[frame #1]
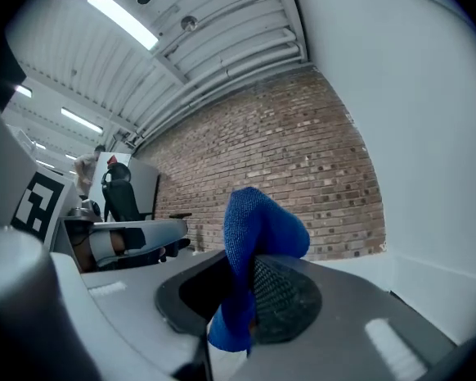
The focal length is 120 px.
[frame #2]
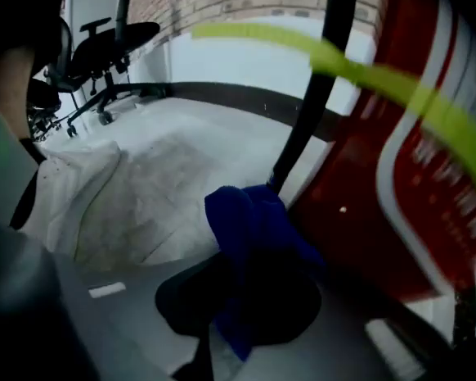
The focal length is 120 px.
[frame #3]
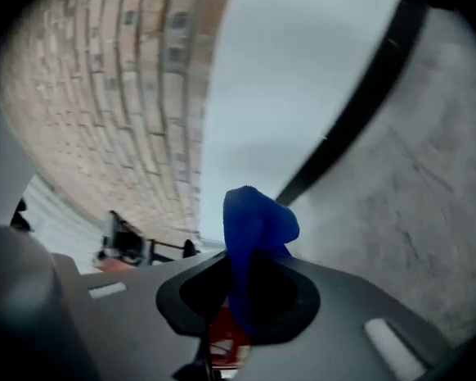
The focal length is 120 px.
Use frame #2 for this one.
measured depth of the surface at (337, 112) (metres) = 0.25
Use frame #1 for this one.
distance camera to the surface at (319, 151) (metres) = 0.84
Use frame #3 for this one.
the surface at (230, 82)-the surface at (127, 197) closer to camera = surface at (230, 82)
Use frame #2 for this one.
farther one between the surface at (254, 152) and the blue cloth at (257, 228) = surface at (254, 152)
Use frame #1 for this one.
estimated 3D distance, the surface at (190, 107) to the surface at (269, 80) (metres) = 1.27
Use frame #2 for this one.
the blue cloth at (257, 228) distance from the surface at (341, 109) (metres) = 0.39
